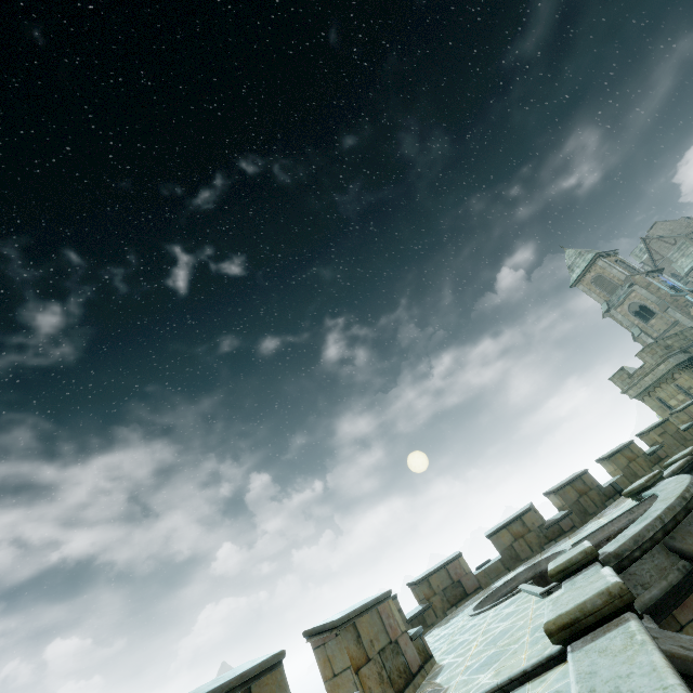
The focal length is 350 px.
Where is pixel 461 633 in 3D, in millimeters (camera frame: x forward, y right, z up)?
(8203, 2730, -6806)

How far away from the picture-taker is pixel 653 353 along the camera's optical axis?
2488 cm

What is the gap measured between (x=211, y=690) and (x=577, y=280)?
5998 cm

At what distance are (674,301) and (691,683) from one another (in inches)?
2111

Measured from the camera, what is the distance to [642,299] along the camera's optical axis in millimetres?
43719

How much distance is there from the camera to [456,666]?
19.5 ft

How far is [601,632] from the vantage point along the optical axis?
127 inches

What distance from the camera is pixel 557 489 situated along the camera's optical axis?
13938 millimetres

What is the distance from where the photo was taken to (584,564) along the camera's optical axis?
5887mm

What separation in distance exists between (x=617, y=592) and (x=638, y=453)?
17220mm

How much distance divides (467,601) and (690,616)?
30.3 ft

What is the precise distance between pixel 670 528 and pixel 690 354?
26973mm

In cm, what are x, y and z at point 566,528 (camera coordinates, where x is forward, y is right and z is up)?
(1305, 830, -687)

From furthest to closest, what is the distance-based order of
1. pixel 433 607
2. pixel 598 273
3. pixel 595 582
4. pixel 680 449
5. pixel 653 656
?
1. pixel 598 273
2. pixel 680 449
3. pixel 433 607
4. pixel 595 582
5. pixel 653 656

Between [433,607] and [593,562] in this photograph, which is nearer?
[593,562]

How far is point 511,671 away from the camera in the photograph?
423cm

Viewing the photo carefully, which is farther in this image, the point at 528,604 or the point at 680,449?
the point at 680,449

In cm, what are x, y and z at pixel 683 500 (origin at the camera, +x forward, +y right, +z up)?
(685, 667, -305)

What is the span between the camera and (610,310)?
46.9m

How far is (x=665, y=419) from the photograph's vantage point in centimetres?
1817

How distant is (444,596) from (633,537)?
31.2ft

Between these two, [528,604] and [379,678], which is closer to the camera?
[379,678]

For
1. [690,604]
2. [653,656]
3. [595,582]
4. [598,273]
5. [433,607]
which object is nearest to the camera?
[653,656]
